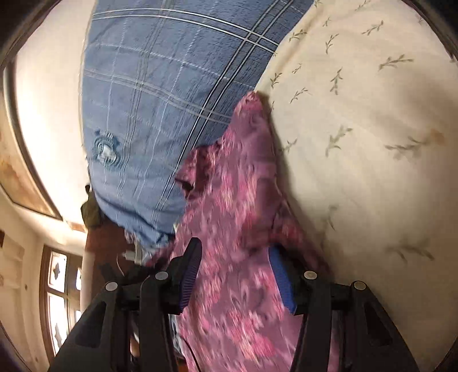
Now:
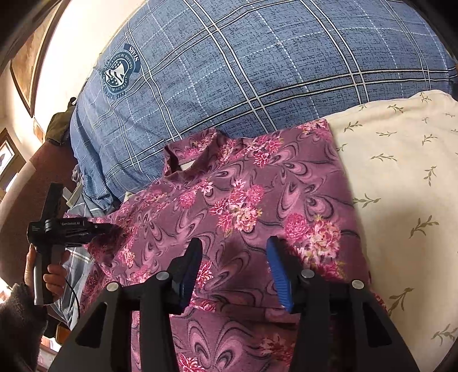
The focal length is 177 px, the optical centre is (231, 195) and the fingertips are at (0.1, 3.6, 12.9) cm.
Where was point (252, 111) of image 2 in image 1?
[208, 119]
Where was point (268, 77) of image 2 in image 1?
[197, 91]
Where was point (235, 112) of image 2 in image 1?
[198, 128]
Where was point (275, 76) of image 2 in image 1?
[200, 86]
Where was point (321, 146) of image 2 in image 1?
[247, 120]
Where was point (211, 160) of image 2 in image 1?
[206, 170]
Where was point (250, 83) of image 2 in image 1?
[191, 103]
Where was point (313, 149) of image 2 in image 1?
[243, 126]
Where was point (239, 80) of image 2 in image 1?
[183, 106]
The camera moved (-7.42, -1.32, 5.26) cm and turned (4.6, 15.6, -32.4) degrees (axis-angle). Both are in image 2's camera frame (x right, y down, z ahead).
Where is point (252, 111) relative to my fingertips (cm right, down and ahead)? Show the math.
In image 1: (208, 119)
Lens distortion: small
Corrected for the turn = (208, 119) rotated by (-4.6, -15.6, 32.4) degrees = (203, 118)
Parallax in x = 203 - 252 = -49 px
Pixels from centre = 203 - 231 = -28 px
Depth = (focal length × move right - pixels from centre × move ahead) / parallax = (177 × (-7.42) - (-28) × 5.26) / (-49) = (-1313.34 - (-147.28)) / (-49) = -1166.06 / (-49) = 23.8 cm
Right of the camera ≈ 3.1 cm
Down from the camera ≈ -12.4 cm
From the fingertips = (right, down, depth) - fingertips = (3.1, -12.4, 23.8) - (0.1, 3.6, 12.9) = (3.0, -16.0, 10.9) cm
Would closing now pinch that exact spot? no
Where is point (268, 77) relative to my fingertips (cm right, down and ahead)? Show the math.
In image 1: (197, 91)
Lens distortion: noticeable, but triangulation still works here
Corrected for the turn = (197, 91) rotated by (-4.6, -15.6, 32.4) degrees = (209, 90)
Parallax in x = 209 - 268 = -59 px
Pixels from centre = 209 - 231 = -22 px
Depth = (focal length × move right - pixels from centre × move ahead) / parallax = (177 × (-7.42) - (-22) × 5.26) / (-59) = (-1313.34 - (-115.72)) / (-59) = -1197.62 / (-59) = 20.3 cm
Right of the camera ≈ 5.1 cm
Down from the camera ≈ -16.5 cm
From the fingertips = (right, down, depth) - fingertips = (5.1, -16.5, 20.3) - (0.1, 3.6, 12.9) = (5.0, -20.1, 7.4) cm
Would closing now pinch that exact spot? no
